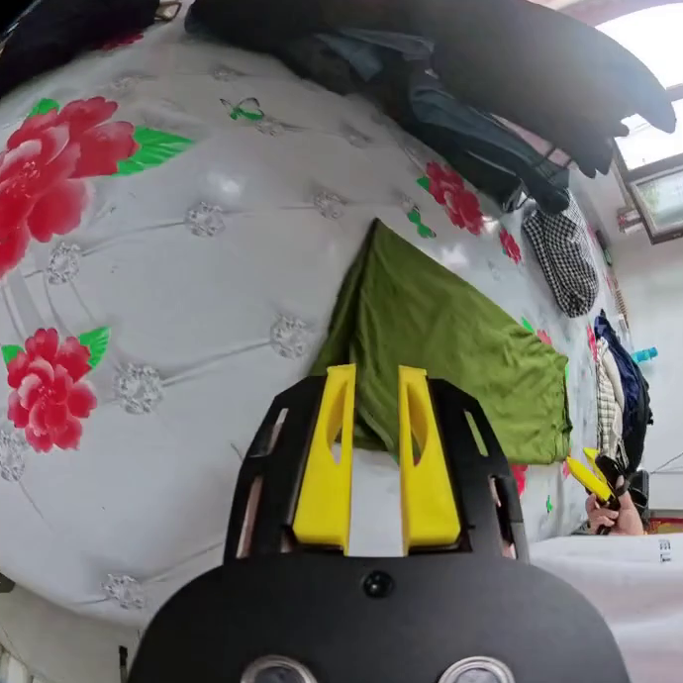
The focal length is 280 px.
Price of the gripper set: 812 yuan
Please identify which of the floral bed cover at (153, 281) and point (239, 525) is nearest the camera.
=> Point (239, 525).
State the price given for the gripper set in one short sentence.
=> The gripper set is priced at 812 yuan.
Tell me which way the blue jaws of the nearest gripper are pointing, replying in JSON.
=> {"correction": "The jaws of the nearest gripper are yellow, not blue", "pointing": "up the image, towards the green cloth"}
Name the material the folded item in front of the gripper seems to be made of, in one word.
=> Fabric
Judge whether point (458, 498) lies more than 8.3 cm away from the camera.
=> No.
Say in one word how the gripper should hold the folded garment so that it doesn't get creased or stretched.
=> Gently
Does point (146, 467) fall at a range of less than 30 cm from the camera?
=> Yes.
